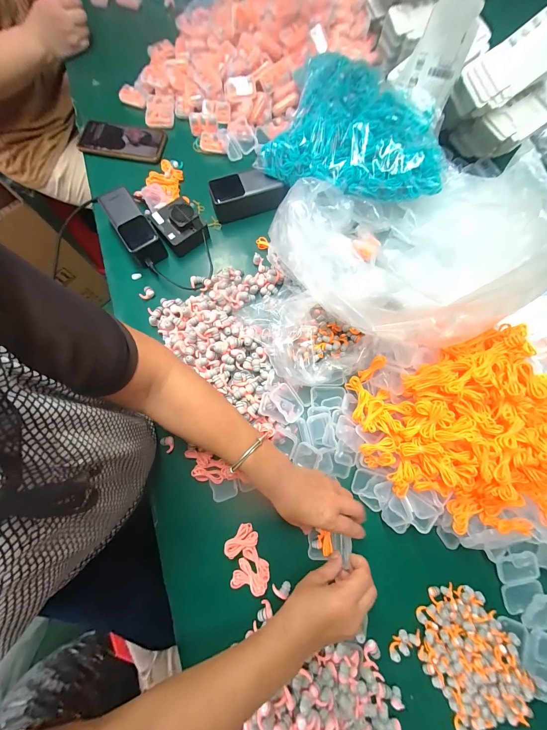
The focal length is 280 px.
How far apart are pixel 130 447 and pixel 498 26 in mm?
919

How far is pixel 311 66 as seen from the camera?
1.492 feet

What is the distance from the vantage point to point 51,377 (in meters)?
0.203

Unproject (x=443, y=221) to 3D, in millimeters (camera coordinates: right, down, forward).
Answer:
(244, -205, 398)

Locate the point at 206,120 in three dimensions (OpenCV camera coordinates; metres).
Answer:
(-0.128, -0.469, 0.532)

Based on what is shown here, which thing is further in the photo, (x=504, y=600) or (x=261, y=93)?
(x=261, y=93)

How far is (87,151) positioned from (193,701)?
84.1 cm

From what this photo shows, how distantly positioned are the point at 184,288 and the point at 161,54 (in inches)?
21.52

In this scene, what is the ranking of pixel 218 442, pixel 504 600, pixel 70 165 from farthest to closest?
pixel 70 165, pixel 504 600, pixel 218 442

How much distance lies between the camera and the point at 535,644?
0.373m

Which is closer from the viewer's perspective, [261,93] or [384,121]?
[384,121]

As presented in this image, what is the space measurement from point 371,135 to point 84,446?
553 millimetres

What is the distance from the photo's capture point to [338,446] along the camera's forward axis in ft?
1.311

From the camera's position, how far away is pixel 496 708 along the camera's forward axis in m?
0.348

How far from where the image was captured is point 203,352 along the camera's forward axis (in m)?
0.413

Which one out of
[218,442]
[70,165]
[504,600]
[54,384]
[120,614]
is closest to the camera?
[54,384]

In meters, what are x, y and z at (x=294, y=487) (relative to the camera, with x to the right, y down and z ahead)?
(0.025, 0.149, 0.338)

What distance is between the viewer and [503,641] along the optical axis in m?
0.365

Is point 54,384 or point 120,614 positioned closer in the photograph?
point 54,384

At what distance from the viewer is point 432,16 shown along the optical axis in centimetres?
40.8

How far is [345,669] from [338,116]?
782 mm

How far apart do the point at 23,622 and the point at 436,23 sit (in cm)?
86.5

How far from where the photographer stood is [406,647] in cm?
36.9
